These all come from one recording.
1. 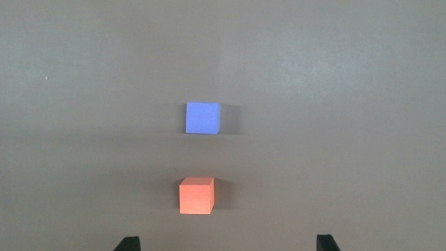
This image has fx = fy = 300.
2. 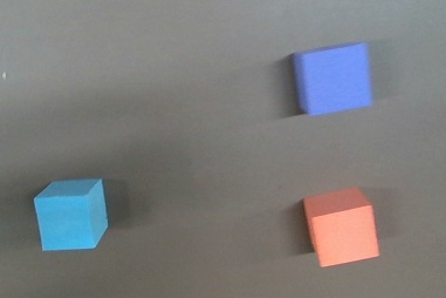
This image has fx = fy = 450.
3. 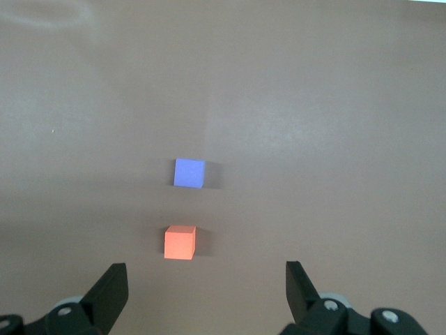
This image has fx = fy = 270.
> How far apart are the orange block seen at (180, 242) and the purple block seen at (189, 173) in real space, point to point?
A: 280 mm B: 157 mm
B: 157 mm
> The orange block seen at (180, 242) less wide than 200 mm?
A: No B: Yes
B: Yes
